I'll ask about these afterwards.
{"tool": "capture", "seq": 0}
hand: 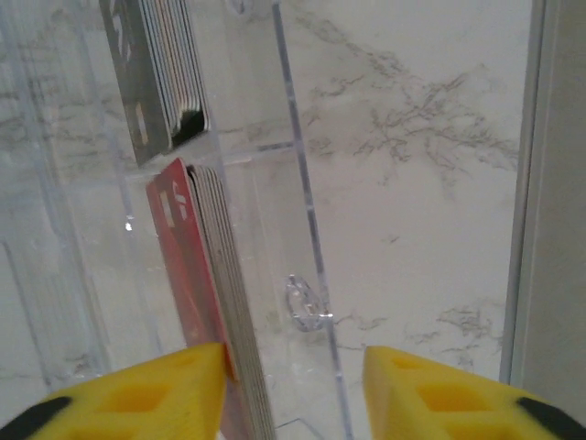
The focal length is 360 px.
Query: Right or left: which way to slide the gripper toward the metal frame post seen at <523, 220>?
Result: right
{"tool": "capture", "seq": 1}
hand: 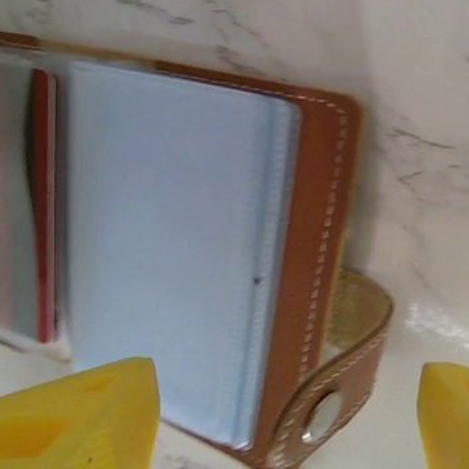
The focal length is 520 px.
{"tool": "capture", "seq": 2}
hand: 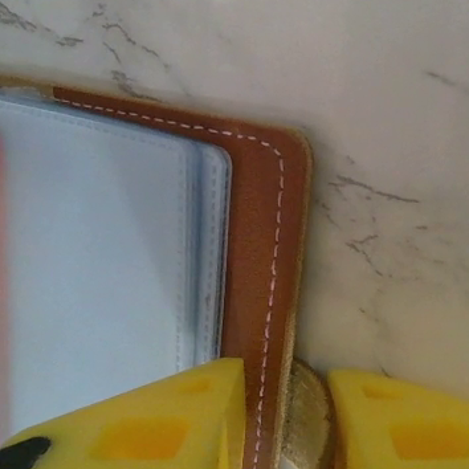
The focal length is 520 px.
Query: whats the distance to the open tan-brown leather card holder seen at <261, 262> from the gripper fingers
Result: 25 millimetres
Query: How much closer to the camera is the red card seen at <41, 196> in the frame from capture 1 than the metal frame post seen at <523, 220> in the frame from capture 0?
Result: 122 millimetres
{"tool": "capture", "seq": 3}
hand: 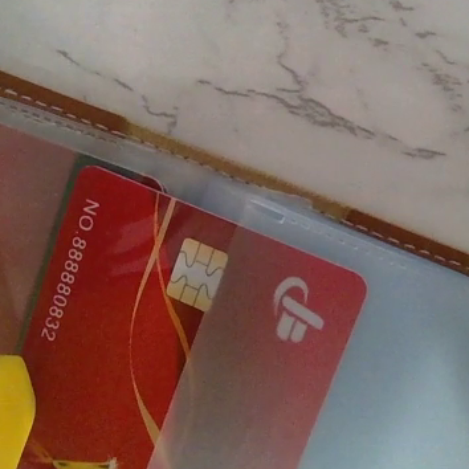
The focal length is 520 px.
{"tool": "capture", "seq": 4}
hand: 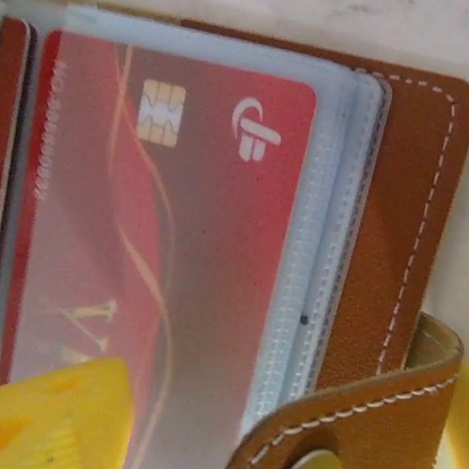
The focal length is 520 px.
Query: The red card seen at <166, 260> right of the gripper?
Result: no
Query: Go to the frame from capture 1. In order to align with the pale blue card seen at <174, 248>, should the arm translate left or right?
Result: left
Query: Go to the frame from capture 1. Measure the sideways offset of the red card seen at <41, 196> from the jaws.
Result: 72 millimetres to the left
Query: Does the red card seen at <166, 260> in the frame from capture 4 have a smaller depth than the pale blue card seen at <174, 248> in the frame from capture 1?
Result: yes
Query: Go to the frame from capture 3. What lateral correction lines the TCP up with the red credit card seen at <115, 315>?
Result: 31 millimetres to the left
